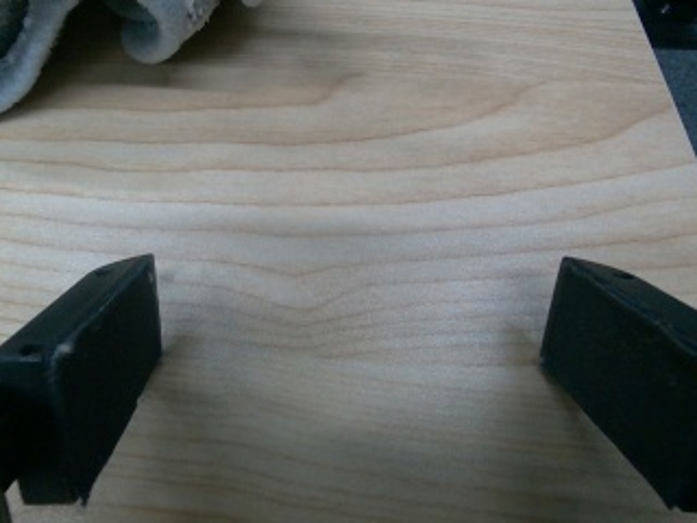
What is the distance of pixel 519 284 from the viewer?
0.380 ft

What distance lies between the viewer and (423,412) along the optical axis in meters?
0.101

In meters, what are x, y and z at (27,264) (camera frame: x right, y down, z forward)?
(-0.075, 0.001, 0.104)

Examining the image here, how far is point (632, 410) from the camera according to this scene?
7.5cm

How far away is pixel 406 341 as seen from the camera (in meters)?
0.107

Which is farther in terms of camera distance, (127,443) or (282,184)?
(282,184)

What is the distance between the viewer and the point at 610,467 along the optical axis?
0.331 ft

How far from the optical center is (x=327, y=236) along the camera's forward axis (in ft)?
0.375

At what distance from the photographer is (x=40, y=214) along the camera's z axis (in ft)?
0.362

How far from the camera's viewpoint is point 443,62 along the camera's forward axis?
0.147 meters

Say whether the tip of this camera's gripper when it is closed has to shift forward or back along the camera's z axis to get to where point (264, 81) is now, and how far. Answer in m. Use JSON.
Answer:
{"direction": "forward", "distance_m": 0.023}

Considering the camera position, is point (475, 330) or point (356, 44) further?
point (356, 44)

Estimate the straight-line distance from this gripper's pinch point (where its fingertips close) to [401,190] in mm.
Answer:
30

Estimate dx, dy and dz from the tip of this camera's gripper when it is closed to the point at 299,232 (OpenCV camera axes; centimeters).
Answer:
(-1.0, -1.4, 0.1)

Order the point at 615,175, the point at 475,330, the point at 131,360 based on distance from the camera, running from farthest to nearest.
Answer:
the point at 615,175 → the point at 475,330 → the point at 131,360

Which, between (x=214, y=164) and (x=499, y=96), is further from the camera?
(x=499, y=96)

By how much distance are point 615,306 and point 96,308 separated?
0.079 m

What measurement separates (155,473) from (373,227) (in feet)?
0.235

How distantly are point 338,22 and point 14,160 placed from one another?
0.103 metres

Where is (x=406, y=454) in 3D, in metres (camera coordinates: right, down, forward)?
(0.011, 0.039, 0.097)

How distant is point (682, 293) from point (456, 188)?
58 mm

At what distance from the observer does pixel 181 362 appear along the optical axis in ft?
0.327

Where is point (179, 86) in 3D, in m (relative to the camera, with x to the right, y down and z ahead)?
(-0.049, -0.051, 0.133)

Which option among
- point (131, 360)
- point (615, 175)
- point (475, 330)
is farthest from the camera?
point (615, 175)

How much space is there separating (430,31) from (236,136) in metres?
0.074

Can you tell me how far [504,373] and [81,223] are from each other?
10.4cm

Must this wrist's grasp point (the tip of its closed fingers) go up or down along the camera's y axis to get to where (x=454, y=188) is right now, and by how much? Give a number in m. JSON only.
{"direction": "up", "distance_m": 0.025}
